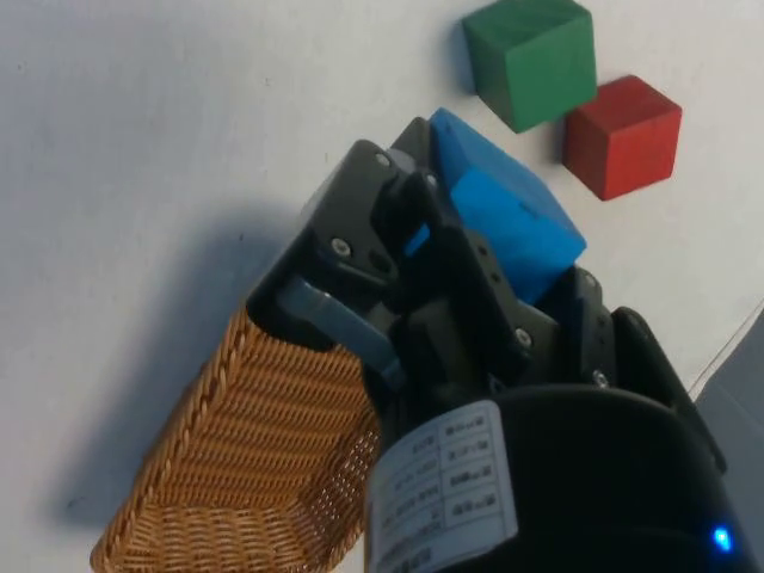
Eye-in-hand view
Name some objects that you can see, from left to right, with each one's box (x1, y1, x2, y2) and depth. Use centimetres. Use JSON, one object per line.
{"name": "brown wicker basket", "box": [91, 310, 377, 573], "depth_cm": 54.8}
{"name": "green cube", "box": [463, 0, 597, 133], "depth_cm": 36.4}
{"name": "red cube", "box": [563, 75, 682, 201], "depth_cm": 42.2}

